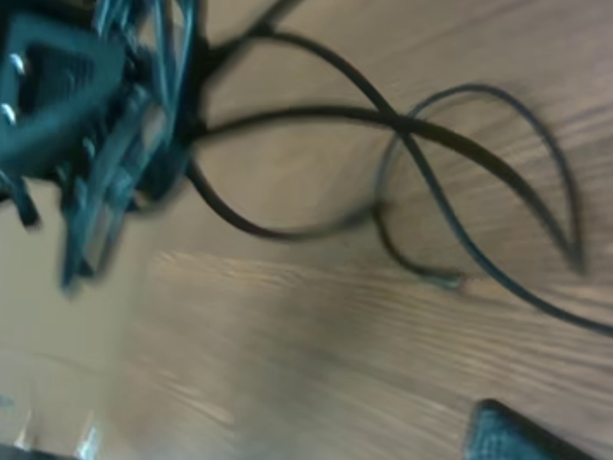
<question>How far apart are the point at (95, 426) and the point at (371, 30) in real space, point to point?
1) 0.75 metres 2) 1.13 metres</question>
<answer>1</answer>
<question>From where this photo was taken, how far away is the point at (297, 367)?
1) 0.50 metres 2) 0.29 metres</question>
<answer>1</answer>
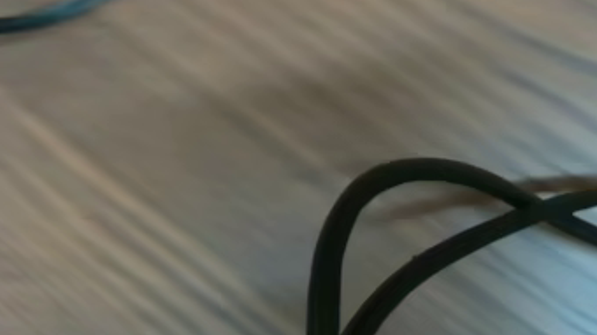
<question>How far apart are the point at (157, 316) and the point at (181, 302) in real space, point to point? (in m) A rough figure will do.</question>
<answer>0.01 metres</answer>
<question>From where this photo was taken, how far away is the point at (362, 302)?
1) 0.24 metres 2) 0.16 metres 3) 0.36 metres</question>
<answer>2</answer>
